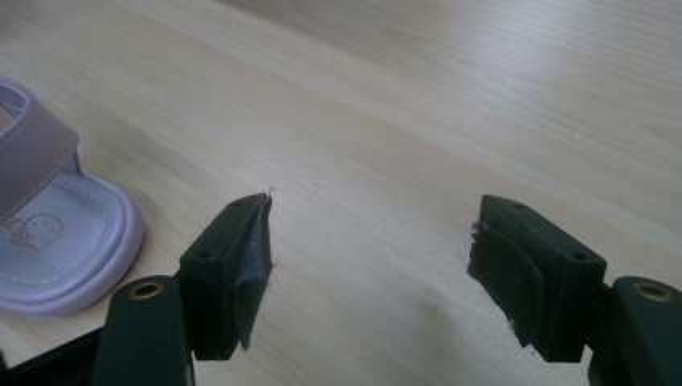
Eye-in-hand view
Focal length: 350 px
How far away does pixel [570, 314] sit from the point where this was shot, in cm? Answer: 6.7 cm
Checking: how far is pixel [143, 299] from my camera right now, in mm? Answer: 60 mm
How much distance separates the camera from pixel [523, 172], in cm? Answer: 15.9 cm
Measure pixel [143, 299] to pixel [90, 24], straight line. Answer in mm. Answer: 234 mm
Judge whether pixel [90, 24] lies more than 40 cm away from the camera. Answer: No
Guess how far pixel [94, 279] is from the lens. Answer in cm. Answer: 13.1 cm
